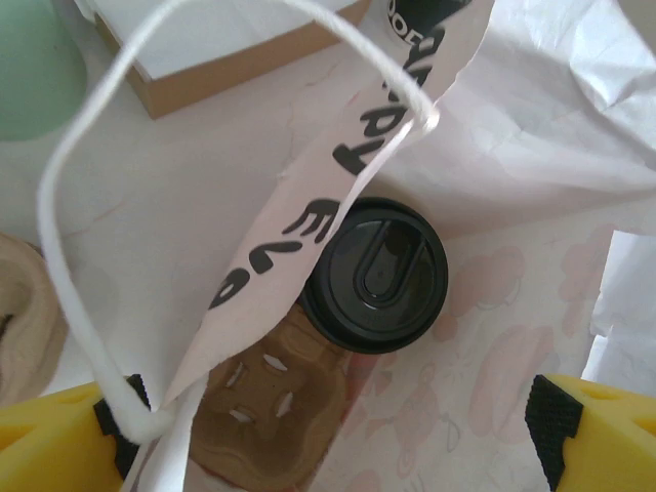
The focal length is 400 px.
Need depth of the spot at pixel [56, 467] from the camera. Use millimetres. Roughly is fine. Answer in JSON. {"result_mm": 66}
How far is the spot at pixel [14, 277] from me, looking through this camera, in millimetres? Roughly is fine. Answer in JSON. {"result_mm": 215}
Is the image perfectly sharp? No, it looks a little soft and grainy.
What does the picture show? Yellow gripper fingers are above a cluttered surface with a round black lid, printed paper with a white cord handle, and some brown items.
Find the distance between the point at [269, 405] and the camera. Use millimetres. Roughly is fine. Answer in JSON. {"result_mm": 311}
From this vantage point, how far off is the spot at pixel [410, 232], in millimetres? Roughly is fine. Answer in JSON. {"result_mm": 226}
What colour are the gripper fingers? They are yellow with black tips.
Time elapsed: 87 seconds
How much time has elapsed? 87 seconds have elapsed.
